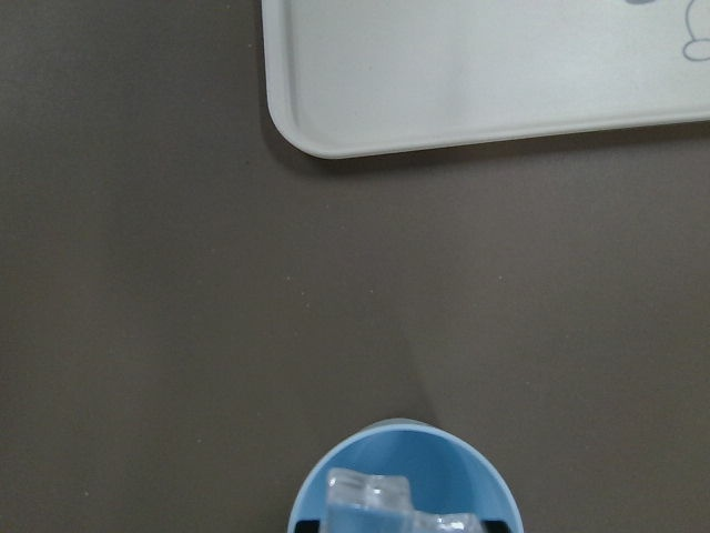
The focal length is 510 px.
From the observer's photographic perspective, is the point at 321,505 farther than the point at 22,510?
No

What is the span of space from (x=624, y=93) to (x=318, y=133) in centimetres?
15.8

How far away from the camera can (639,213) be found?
0.838ft

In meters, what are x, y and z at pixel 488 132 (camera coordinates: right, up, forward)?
(0.067, 0.067, 0.262)

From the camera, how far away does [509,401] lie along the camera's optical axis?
247mm

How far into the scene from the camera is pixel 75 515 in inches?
9.94

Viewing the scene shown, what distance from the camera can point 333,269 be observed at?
0.261 m

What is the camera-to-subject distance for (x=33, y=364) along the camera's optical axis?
0.868ft

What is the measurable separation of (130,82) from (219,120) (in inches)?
2.21

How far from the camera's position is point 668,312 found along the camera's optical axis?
9.76 inches

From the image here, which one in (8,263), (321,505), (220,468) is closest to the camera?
(321,505)

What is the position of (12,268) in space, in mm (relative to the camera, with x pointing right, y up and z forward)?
(-183, -2, 273)

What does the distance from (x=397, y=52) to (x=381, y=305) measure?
0.135m

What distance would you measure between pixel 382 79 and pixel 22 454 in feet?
0.876

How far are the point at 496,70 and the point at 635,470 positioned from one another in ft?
0.682

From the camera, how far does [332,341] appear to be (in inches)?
10.09

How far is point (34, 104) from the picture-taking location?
0.286 meters

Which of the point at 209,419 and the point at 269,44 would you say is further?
the point at 269,44

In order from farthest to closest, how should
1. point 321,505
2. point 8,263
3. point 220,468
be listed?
point 8,263 → point 220,468 → point 321,505

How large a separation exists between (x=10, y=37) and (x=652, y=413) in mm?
397

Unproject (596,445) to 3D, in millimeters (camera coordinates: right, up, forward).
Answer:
(113, -85, 241)

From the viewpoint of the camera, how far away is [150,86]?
0.283 metres
